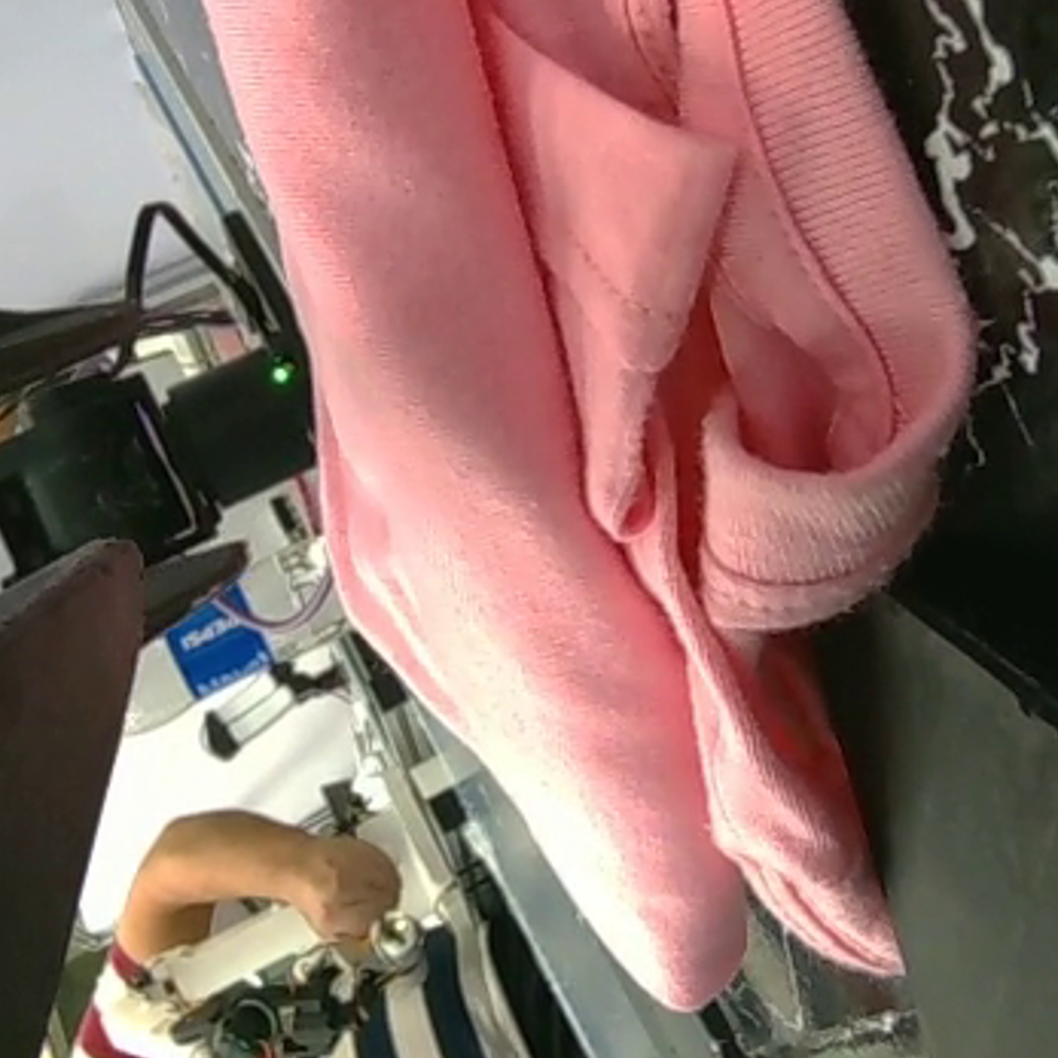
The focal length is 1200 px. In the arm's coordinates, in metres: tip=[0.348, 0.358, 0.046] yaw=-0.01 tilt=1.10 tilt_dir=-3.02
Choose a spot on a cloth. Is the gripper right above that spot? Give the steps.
Cloth: pixel (623, 285)
Going straight down, the gripper lands at: (736, 429)
Gap right in the image ≈ 0.003 m
Gap up in the image ≈ 0.050 m
Image right, in the arm's axes = (cos(yaw), sin(yaw)) = (cos(-0.01), sin(-0.01)) = (1.000, -0.010)
Image up, in the arm's axes = (-sin(yaw), cos(yaw)) = (0.010, 1.000)
Move = gap right × image right + gap up × image up = 0.003 × (1.000, -0.010) + 0.050 × (0.010, 1.000) = (0.004, 0.050) m
Goal = tip + move = (0.348, 0.358) + (0.004, 0.050) = (0.352, 0.408) m
Distance to move = √(0.004² + 0.050²) = 0.050 m
Lined up (within 0.02 m)? 0.050 ≥ 0.02, so no
